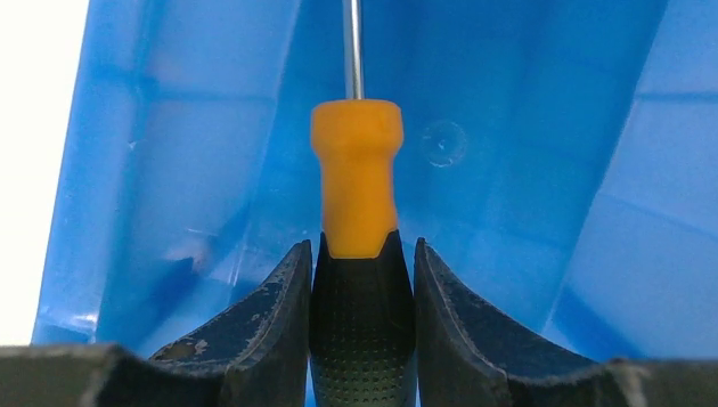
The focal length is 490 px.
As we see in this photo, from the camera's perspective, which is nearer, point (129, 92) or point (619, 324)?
point (129, 92)

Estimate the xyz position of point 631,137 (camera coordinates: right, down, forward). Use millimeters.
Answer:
(100, -24, 176)

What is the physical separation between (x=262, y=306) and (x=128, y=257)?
0.086 ft

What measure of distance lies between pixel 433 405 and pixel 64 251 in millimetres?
69

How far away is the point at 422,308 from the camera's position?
0.114 meters

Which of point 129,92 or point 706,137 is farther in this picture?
point 706,137

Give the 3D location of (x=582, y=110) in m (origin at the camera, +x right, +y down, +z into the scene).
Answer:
(0.084, -0.035, 0.181)

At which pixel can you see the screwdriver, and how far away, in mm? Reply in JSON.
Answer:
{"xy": [356, 214], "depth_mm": 128}

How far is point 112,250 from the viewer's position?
0.078 meters

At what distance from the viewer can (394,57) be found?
17.6 cm

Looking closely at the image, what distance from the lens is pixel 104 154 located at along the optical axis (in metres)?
0.073

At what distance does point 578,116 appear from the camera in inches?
7.15

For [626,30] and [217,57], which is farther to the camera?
[626,30]

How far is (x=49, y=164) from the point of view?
189 millimetres

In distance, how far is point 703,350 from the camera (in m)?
0.127

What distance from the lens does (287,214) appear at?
188 mm

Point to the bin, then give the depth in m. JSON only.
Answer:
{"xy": [680, 157], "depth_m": 0.151}

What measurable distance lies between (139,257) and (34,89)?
0.440 ft

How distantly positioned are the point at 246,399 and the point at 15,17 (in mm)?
189
